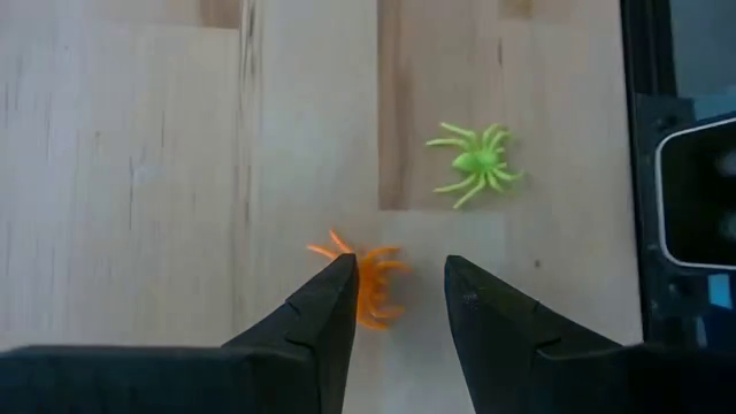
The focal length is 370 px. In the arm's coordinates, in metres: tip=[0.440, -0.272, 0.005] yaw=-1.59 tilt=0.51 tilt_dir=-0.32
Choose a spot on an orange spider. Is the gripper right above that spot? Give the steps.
Orange spider: at (367, 280)
Spot straight below the gripper: (397, 274)
Gap right in the picture ≈ -0.010 m
Gap up in the picture ≈ -0.001 m
Picture right, in the arm's axes = (cos(yaw), sin(yaw)) = (cos(-1.59), sin(-1.59)) = (-0.019, -1.000)
Picture up, in the arm's axes = (-sin(yaw), cos(yaw)) = (1.000, -0.019)
Move = gap right × picture right + gap up × picture up = -0.010 × (-0.019, -1.000) + (-0.001) × (1.000, -0.019) = (-0.001, 0.010) m
Goal = tip + move = (0.440, -0.272) + (-0.001, 0.010) = (0.439, -0.262) m
Distance to move = √((-0.001)² + 0.010²) = 0.010 m
Lined up (within 0.02 m)? 0.010 < 0.02, so yes
